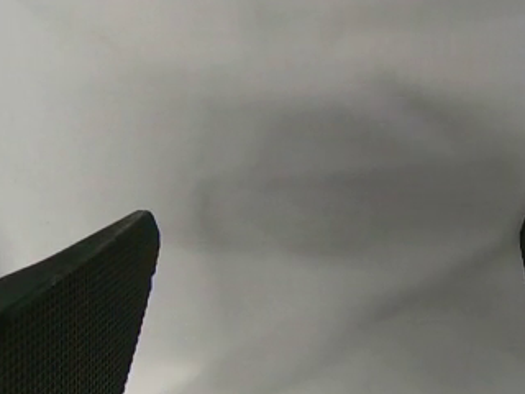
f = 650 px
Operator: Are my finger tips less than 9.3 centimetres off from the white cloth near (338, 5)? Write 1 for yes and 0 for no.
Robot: 1
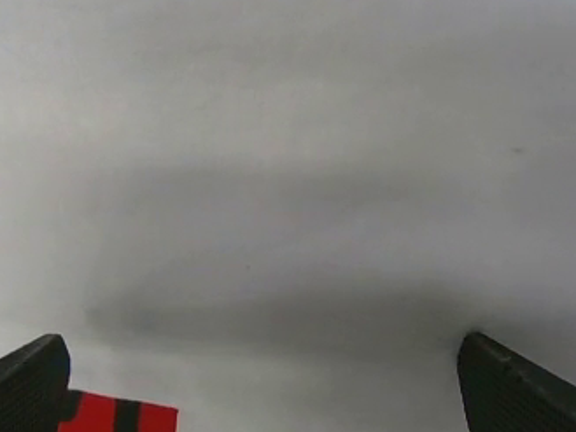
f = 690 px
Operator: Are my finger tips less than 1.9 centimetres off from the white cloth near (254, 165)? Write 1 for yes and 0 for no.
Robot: 0
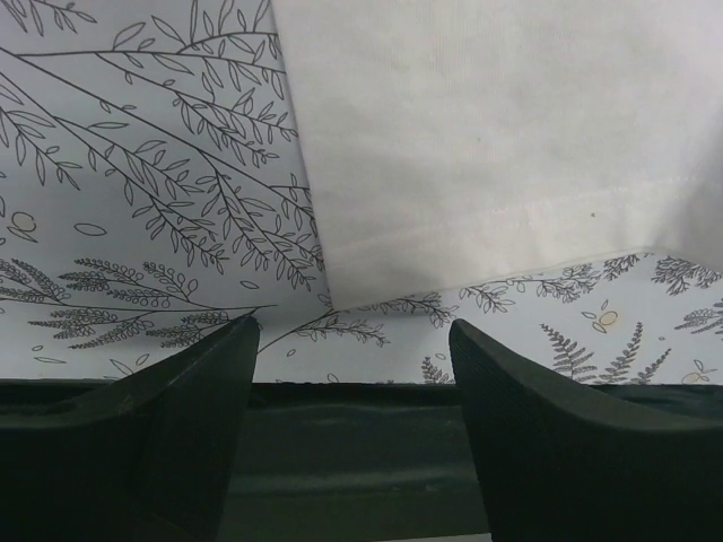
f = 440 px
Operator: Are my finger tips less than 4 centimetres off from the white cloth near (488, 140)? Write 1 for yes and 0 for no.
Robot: 0
